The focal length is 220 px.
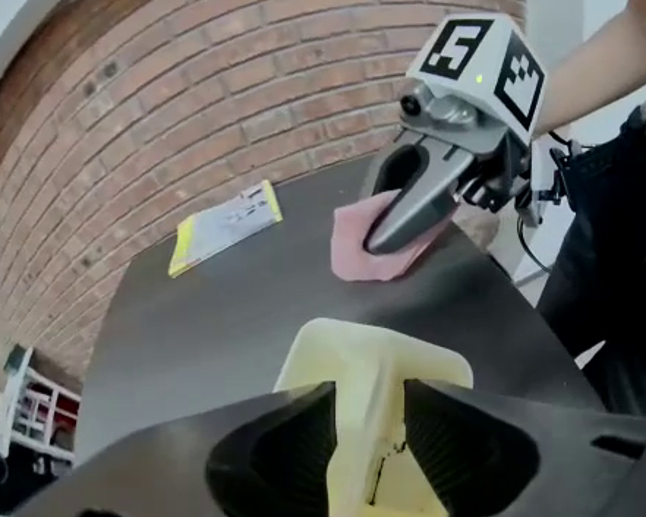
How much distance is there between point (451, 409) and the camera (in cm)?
5.3

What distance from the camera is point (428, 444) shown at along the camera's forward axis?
0.063 m

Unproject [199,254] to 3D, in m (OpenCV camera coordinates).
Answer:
(-0.258, -0.011, 0.452)

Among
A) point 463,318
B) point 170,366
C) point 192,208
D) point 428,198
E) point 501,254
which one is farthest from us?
point 501,254

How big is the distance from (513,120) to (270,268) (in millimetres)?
348

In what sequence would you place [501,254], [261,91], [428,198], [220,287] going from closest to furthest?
[428,198] < [220,287] < [261,91] < [501,254]

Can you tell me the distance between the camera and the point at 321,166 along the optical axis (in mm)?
578

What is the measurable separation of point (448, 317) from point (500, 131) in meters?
0.185

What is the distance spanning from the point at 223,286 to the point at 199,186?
338mm

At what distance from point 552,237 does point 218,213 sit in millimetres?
1238

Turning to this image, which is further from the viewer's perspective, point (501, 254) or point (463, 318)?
point (501, 254)

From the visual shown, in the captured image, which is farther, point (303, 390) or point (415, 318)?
point (415, 318)

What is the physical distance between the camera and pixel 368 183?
0.192 meters

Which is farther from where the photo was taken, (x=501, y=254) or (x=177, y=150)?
(x=501, y=254)

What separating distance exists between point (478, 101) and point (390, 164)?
0.087 m

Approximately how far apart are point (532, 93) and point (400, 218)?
0.137m

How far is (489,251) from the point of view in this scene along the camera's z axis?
3.048ft

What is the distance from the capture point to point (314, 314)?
0.273 m

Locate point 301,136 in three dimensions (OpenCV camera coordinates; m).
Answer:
(-0.062, -0.301, 0.525)

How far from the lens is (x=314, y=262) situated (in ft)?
1.103

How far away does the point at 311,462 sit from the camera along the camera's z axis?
2.61 inches

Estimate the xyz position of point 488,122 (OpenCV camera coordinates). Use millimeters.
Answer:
(104, -94, 109)

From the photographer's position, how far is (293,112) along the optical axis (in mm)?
484
